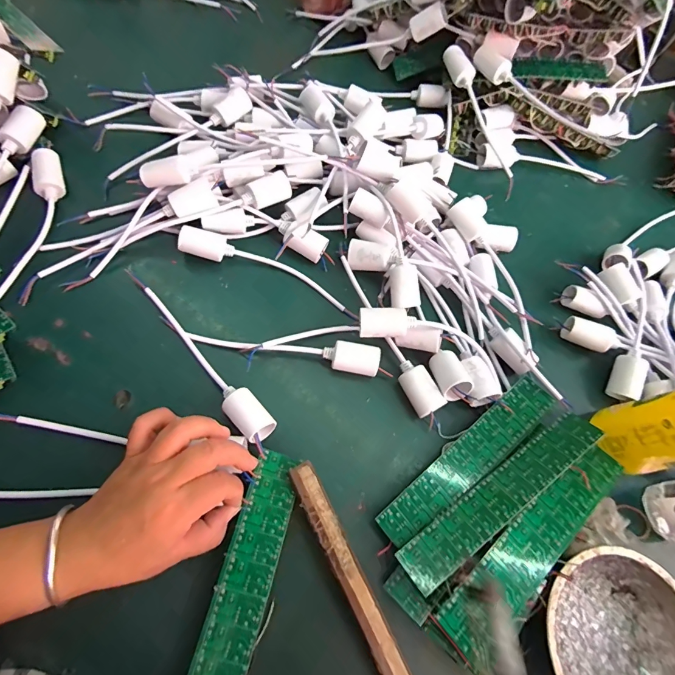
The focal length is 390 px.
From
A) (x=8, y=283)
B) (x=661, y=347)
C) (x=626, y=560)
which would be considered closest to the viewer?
(x=626, y=560)

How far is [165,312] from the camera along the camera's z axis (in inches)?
15.17

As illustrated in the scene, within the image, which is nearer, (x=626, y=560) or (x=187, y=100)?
(x=626, y=560)

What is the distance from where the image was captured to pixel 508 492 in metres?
0.323

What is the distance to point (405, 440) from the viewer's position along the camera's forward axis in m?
0.371

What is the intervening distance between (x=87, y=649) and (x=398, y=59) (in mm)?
759

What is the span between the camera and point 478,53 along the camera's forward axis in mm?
504

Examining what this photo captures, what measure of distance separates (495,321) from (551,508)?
0.590ft

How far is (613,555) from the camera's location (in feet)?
1.047

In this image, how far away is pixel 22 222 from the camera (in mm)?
394

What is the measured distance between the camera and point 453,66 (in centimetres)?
50.9

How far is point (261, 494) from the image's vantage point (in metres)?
0.321

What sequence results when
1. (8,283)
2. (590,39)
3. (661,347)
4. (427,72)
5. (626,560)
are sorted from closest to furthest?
(626,560)
(8,283)
(661,347)
(590,39)
(427,72)

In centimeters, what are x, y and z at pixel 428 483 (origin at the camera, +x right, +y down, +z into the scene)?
(7.9, 12.7, 34.2)

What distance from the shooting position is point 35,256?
38.9cm

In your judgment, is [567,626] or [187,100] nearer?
[567,626]

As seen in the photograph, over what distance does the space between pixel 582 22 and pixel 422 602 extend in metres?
0.700

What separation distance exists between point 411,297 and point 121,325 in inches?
11.43

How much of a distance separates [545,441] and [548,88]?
1.576 ft

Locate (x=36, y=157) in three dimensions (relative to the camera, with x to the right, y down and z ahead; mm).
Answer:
(-317, -189, 413)

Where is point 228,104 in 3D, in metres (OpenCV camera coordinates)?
(-0.131, -0.280, 0.472)

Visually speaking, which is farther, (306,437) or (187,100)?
(187,100)

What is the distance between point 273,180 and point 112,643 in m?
0.428
